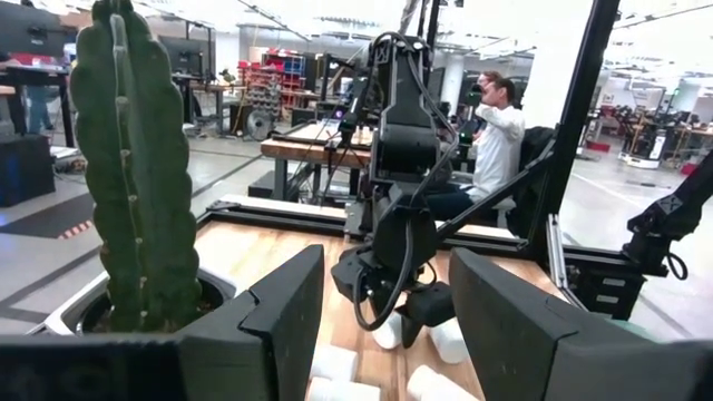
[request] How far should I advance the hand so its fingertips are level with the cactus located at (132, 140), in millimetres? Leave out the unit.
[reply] 138
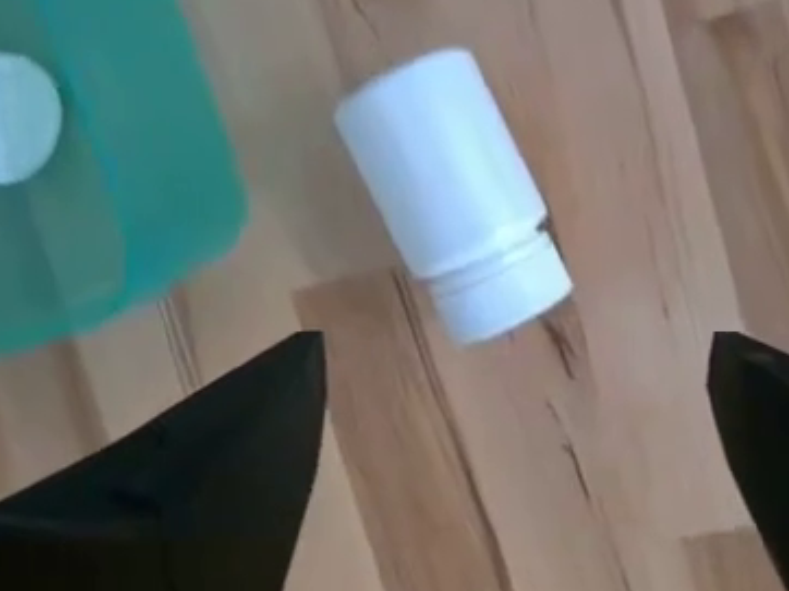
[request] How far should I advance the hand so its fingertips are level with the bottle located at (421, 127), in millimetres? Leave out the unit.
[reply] 74
